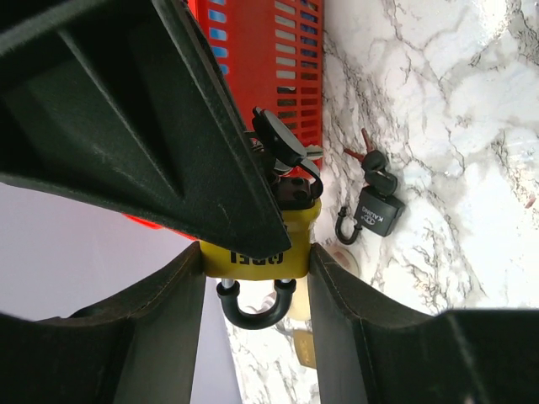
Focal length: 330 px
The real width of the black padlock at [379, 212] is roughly 5 cm.
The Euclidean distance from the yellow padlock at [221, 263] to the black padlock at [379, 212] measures 33 cm.
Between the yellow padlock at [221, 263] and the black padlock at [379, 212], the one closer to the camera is the yellow padlock.
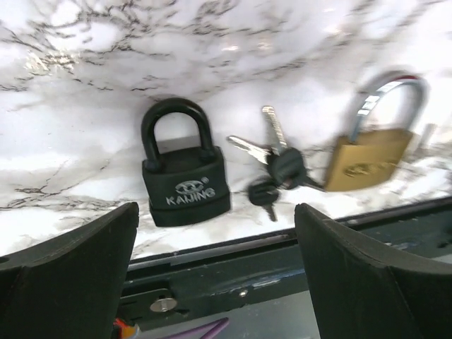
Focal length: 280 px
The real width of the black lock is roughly 5 cm.
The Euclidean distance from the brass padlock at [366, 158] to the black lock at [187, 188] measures 14 cm.
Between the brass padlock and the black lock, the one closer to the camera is the black lock.
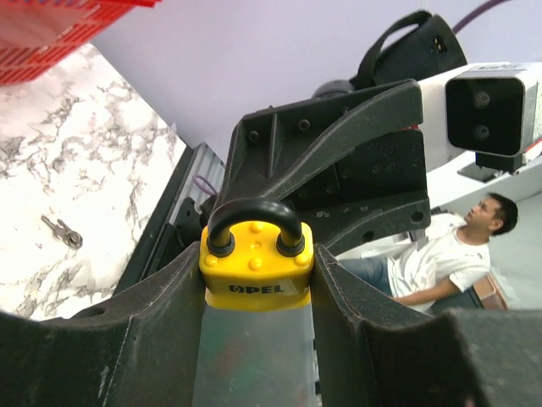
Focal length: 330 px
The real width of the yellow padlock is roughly 4 cm.
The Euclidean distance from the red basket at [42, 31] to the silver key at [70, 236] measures 24 cm.
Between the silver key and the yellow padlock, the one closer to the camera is the yellow padlock.
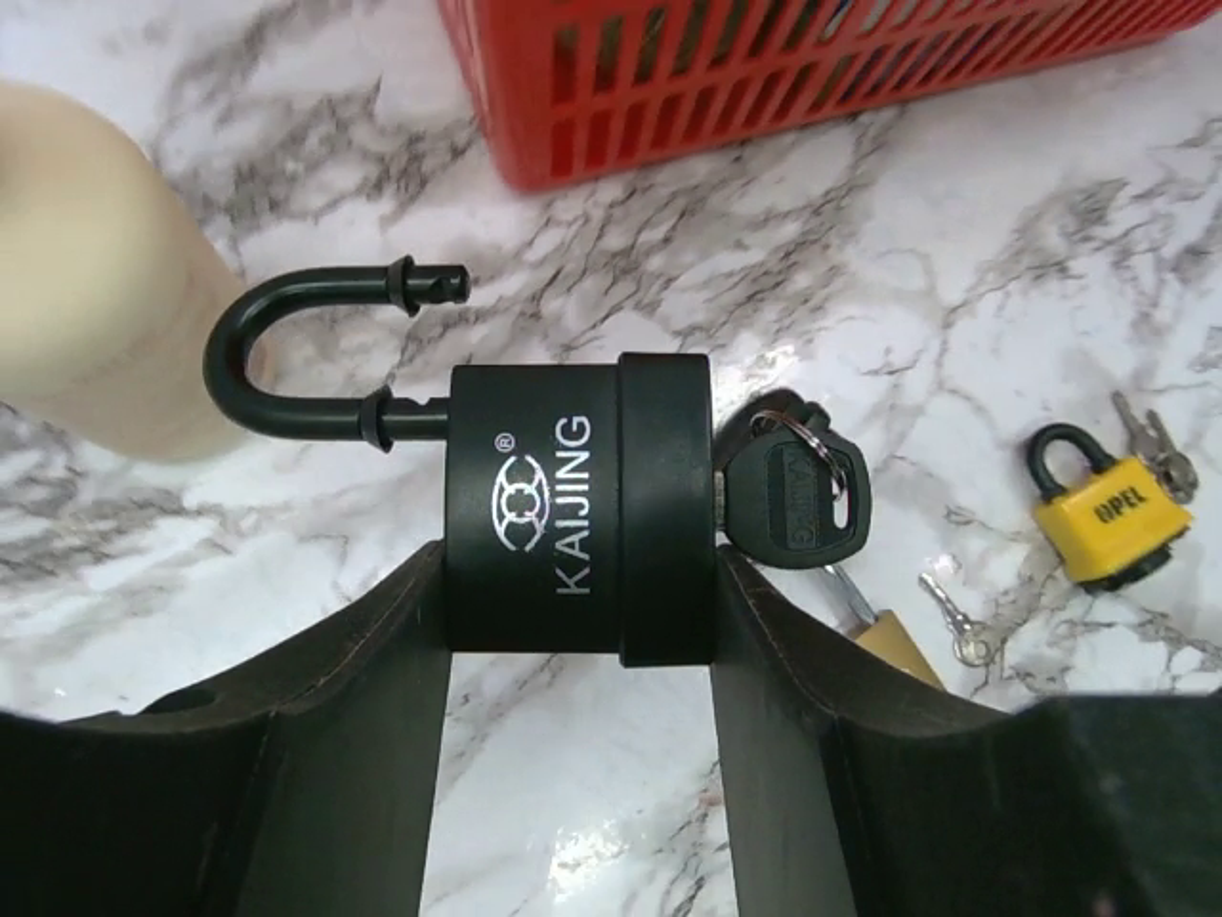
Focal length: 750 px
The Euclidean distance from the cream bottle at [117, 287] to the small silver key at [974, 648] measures 32 cm.
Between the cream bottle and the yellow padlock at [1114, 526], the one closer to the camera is the cream bottle.
